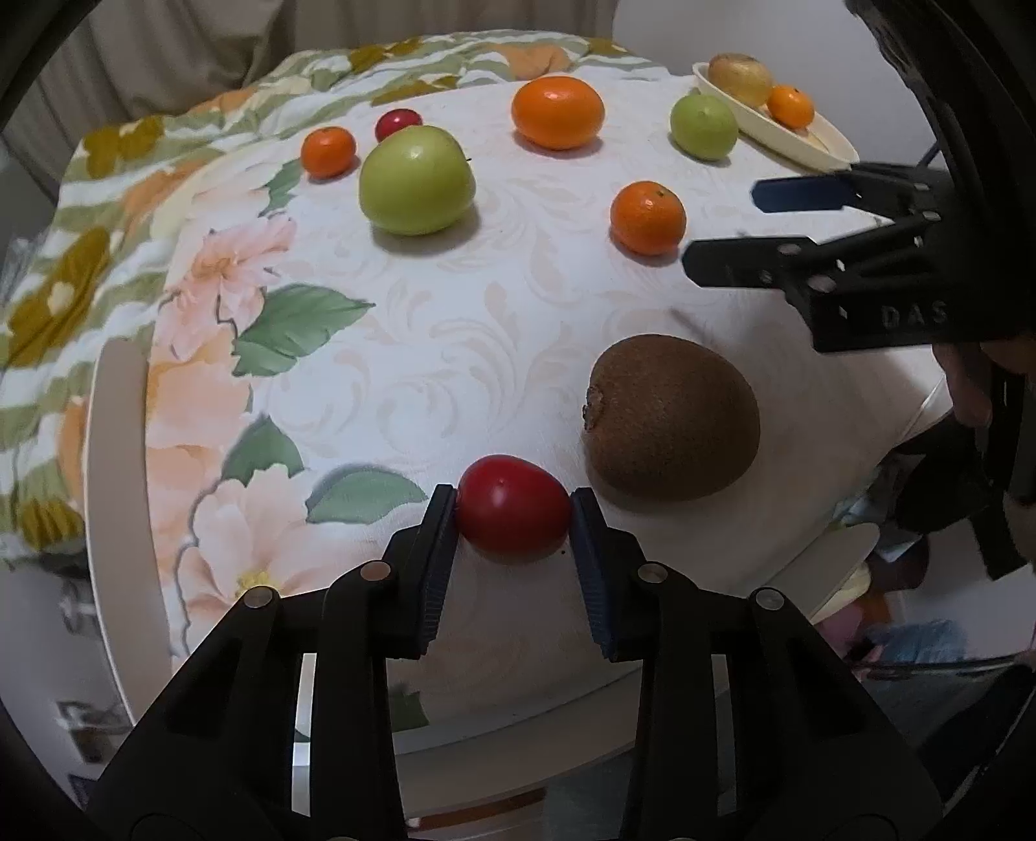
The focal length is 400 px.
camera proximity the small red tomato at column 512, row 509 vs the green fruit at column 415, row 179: the small red tomato
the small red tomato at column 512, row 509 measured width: 3.2 cm
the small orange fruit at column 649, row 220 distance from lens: 16.0 cm
